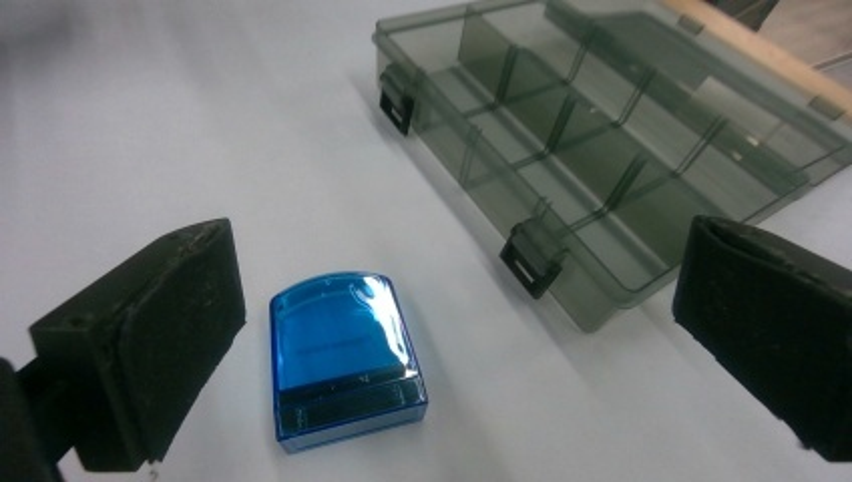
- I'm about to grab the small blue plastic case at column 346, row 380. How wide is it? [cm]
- Approx. 4.8 centimetres.
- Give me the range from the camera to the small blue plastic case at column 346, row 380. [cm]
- Approx. 15.0 centimetres.
